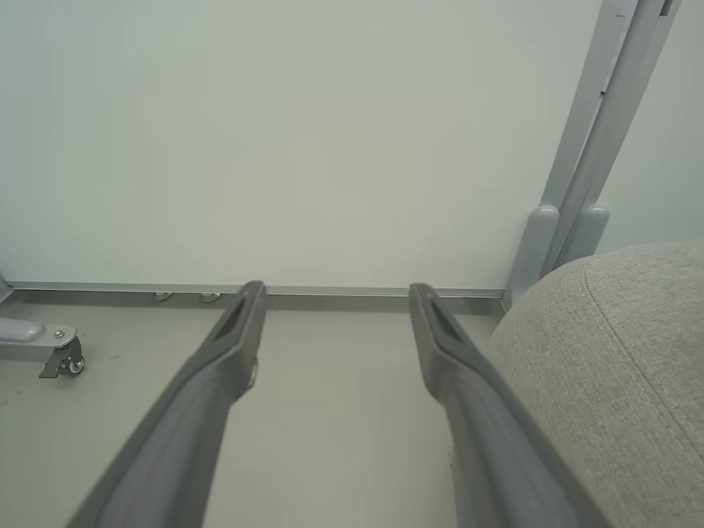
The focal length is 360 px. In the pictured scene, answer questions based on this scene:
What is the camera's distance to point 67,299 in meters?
0.708

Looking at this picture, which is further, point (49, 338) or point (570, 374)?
point (49, 338)

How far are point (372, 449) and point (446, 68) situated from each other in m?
0.480

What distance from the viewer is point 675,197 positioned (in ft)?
1.658

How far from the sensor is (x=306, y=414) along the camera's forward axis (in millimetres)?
513

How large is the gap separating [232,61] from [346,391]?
47.2cm

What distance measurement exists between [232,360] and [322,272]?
1.691 feet

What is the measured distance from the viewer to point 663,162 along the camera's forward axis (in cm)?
47.7

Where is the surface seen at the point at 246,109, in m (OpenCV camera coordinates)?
(-0.133, -0.195, 0.441)

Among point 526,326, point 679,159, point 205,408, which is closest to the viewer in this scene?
point 205,408

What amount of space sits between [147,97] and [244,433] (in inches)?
18.34

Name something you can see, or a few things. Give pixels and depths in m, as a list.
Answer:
- caster (64,360): 0.527 m
- seat (647,367): 0.196 m

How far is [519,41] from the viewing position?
0.399 metres

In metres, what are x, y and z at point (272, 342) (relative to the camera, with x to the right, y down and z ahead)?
(-0.140, 0.138, 0.624)

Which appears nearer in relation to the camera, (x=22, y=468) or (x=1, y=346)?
(x=22, y=468)

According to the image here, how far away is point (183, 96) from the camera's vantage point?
1.414ft

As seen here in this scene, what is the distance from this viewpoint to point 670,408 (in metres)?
0.178

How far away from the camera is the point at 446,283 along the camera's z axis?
607 mm
